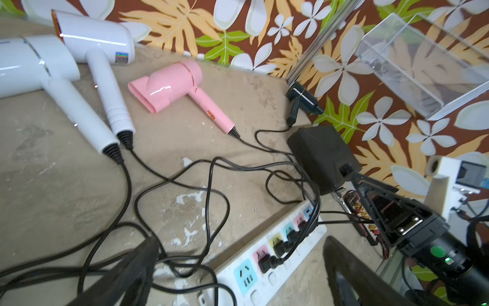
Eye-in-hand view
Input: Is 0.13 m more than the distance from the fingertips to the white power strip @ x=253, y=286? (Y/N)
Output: N
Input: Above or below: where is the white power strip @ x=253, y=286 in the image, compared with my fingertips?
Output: below
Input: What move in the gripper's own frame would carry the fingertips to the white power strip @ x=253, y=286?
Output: right: 0.017 m; down: 0.211 m; forward: 0.087 m
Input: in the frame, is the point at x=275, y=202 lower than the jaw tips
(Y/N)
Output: N
